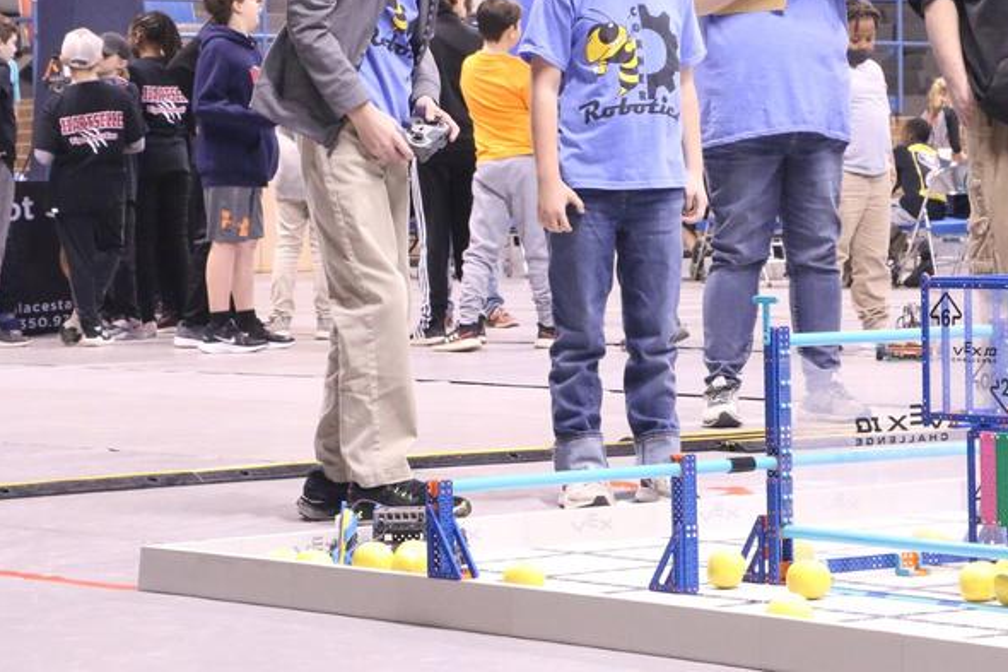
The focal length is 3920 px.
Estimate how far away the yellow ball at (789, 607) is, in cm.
626.6
